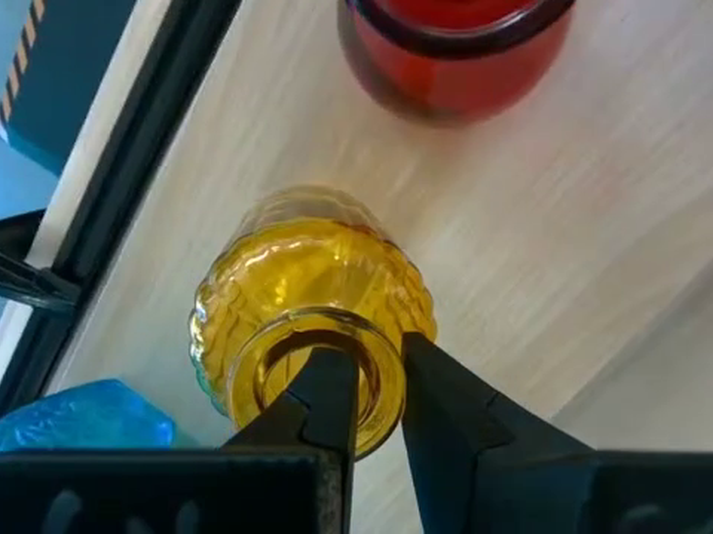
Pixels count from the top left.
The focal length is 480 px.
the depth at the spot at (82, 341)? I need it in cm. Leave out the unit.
23.0
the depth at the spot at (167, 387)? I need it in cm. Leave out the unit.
23.0
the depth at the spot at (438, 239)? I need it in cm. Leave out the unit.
19.0
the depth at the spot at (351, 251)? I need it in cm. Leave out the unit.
10.5
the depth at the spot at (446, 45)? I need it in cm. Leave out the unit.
8.0
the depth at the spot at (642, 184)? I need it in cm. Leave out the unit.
17.5
